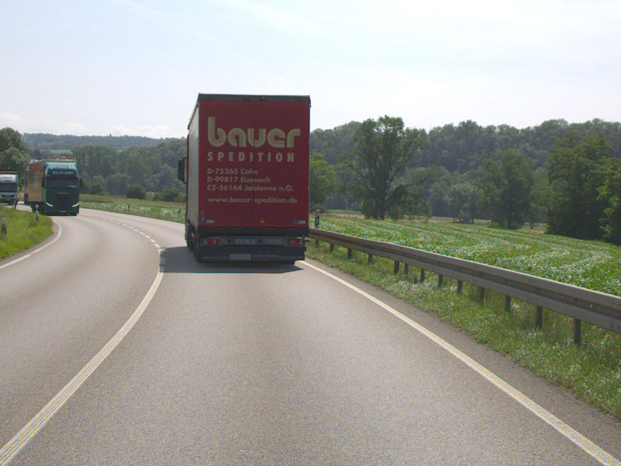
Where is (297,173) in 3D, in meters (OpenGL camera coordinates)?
(-0.28, 1.31, -35.44)

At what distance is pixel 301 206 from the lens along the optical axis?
35.5 meters

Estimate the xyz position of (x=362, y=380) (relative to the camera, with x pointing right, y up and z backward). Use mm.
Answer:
(442, -1258, -13649)

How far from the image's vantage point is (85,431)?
10.5 m

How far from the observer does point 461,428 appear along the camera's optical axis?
10828mm

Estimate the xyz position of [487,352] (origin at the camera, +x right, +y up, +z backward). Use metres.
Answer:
(1.82, -1.21, -16.29)

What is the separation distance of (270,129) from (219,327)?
658 inches

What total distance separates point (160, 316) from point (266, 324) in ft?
6.26

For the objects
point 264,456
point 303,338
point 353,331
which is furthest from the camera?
point 353,331

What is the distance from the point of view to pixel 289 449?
32.2 feet

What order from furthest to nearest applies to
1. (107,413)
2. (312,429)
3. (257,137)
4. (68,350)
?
(257,137) > (68,350) > (107,413) > (312,429)

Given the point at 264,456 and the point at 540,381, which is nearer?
the point at 264,456

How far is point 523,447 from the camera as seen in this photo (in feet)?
33.0

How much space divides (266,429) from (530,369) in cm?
481

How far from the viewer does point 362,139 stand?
35.3 metres

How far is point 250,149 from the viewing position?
35.3 metres

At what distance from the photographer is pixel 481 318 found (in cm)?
1906

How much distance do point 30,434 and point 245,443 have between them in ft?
4.57

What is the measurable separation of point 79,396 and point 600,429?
4.07 m

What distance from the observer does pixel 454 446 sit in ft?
33.0

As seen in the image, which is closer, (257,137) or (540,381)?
(540,381)

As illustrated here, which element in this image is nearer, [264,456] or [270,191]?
[264,456]

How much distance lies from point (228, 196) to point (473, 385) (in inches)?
879
